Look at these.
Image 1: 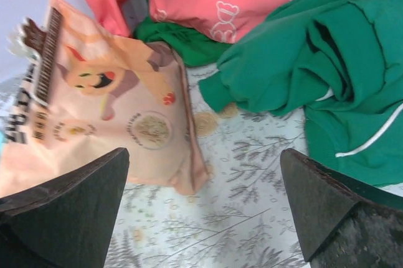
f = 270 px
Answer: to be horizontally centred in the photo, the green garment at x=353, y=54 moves left.
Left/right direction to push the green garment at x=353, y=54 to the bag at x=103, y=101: left.
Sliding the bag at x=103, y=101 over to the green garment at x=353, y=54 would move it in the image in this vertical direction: up.
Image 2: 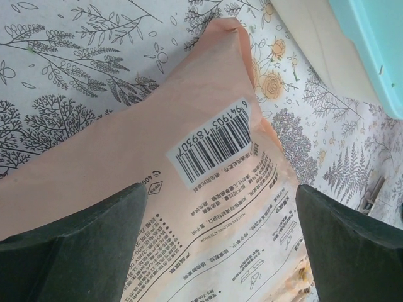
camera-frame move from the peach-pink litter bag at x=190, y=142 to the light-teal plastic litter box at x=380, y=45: 14.7 centimeters to the right, 8.0 centimeters up and 4.2 centimeters forward
